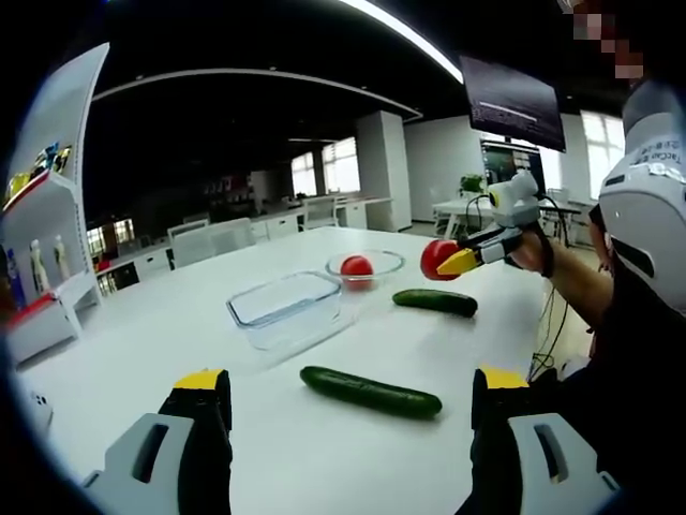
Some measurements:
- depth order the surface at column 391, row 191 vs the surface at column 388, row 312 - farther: surface at column 391, row 191
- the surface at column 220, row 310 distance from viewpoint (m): 0.457
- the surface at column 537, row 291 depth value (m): 0.367
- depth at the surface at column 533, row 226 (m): 0.250
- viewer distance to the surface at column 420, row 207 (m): 4.824
